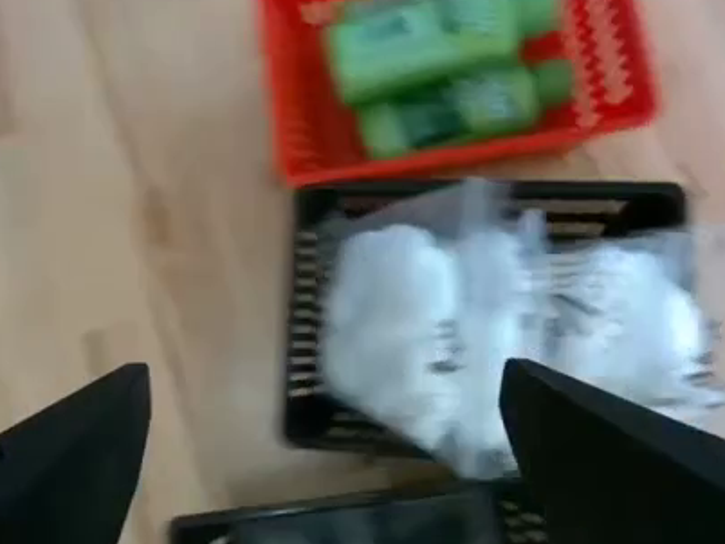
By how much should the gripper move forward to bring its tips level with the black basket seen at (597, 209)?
0.133 metres more.
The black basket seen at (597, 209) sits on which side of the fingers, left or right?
Looks like right.
